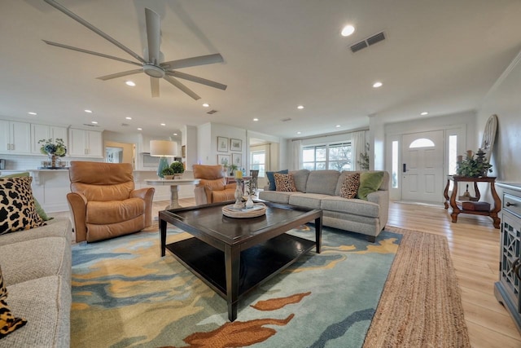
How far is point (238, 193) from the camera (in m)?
1.912
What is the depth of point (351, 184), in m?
2.799
